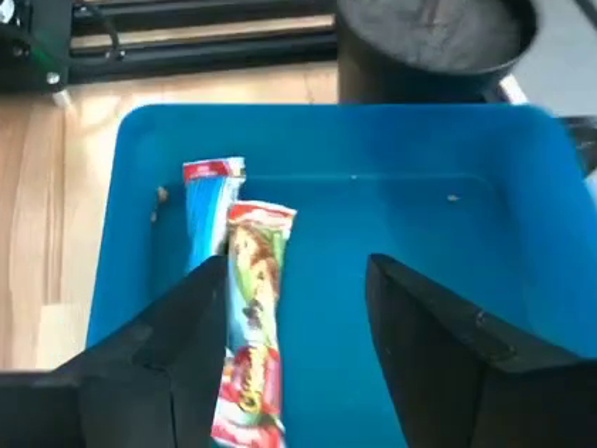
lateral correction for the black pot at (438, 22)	right
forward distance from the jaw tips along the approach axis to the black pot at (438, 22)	191mm
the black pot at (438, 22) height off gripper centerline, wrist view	55mm up
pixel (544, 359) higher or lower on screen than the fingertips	lower
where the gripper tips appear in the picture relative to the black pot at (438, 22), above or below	below
